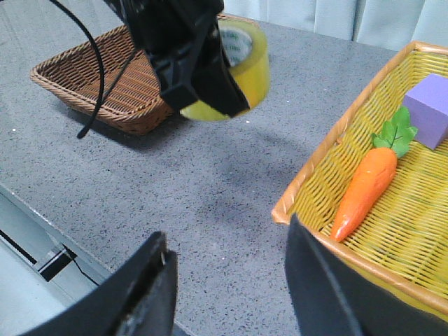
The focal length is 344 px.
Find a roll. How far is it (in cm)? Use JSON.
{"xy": [235, 66], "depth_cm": 32.1}
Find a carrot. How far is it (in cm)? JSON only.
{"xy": [364, 185], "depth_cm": 37.5}
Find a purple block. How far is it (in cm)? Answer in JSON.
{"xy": [427, 108], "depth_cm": 41.6}
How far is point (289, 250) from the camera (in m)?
0.102
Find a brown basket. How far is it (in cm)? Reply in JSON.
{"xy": [109, 79], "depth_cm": 62.4}
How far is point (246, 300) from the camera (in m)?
0.329
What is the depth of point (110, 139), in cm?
51.7
